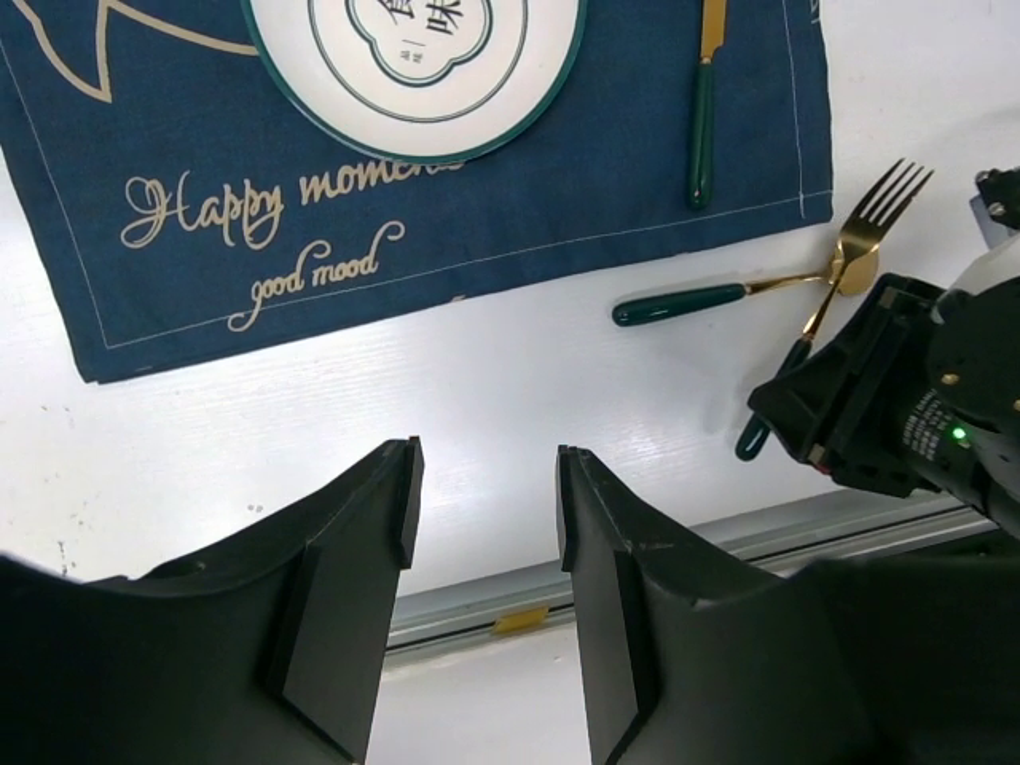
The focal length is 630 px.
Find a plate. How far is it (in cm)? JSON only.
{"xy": [295, 39], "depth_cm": 33.0}
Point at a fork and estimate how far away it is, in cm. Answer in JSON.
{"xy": [869, 231], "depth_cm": 39.9}
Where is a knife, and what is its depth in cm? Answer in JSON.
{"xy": [702, 112], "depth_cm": 36.6}
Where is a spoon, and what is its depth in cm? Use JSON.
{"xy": [686, 302], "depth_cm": 39.0}
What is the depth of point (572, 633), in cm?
43.3
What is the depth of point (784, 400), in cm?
35.6
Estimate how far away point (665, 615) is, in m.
0.052
